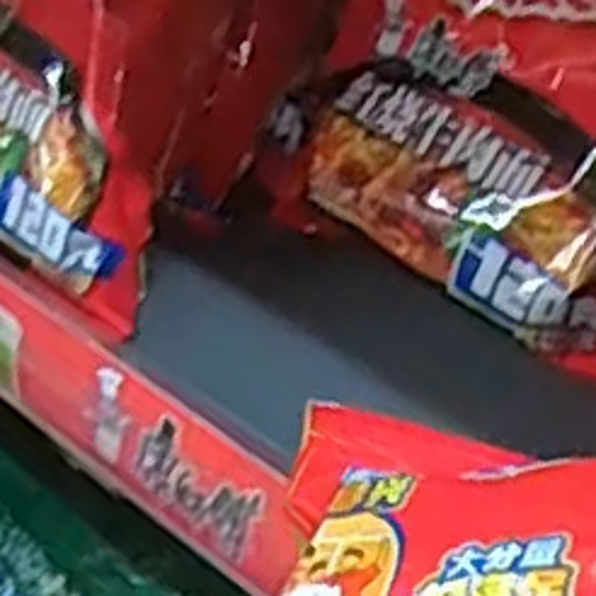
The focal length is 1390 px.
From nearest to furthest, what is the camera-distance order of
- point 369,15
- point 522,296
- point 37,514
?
point 522,296 < point 369,15 < point 37,514

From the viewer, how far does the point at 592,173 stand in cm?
44.7

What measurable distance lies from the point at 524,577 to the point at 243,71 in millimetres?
330

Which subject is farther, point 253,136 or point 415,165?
point 253,136

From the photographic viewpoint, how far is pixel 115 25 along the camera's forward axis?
47.0 cm

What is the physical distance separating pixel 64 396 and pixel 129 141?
9.7cm

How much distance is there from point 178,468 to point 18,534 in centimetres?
18.2

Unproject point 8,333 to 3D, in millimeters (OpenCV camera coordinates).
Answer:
(-111, 13, 527)

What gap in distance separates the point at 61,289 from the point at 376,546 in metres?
0.270

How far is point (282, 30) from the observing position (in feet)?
1.745

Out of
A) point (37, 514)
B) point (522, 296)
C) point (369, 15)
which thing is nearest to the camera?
point (522, 296)

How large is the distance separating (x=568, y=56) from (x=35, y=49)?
184mm

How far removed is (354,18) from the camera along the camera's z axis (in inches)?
20.00

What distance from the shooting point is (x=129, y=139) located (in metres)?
0.483

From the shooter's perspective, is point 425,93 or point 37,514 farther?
point 37,514

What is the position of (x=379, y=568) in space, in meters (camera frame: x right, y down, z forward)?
(0.014, 0.047, 0.241)

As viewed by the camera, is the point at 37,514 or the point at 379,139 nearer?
the point at 379,139

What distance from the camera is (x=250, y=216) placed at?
0.533 metres

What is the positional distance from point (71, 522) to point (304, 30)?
240 mm

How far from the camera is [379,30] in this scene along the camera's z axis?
19.63 inches

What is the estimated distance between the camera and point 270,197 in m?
0.536

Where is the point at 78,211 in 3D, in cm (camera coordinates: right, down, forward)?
(-7.6, -3.0, 48.4)

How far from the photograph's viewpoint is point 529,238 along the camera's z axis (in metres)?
0.453
